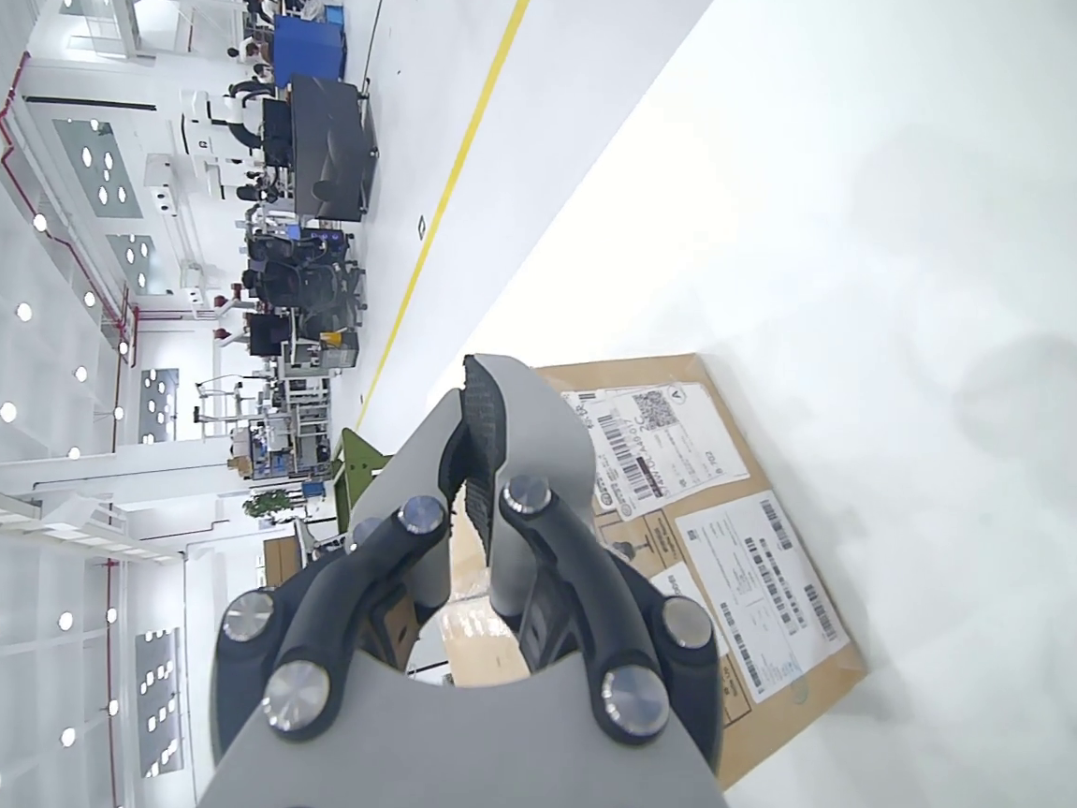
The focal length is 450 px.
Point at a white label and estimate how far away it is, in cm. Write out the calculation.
Pixel: (775, 611)
Endpoints: (728, 504), (802, 673)
Size in the image = √((802 - 728)² + (673 - 504)²) = 184 px
Actual size ≈ 10.4 cm
Depth = focal length × actual size / size in the image = 450 × 10.4 / 184 = 25.4 cm
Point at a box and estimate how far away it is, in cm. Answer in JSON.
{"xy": [688, 505], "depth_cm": 28.1}
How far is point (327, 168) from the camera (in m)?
3.768
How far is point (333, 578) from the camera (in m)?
0.073
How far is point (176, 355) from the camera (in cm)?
625.6
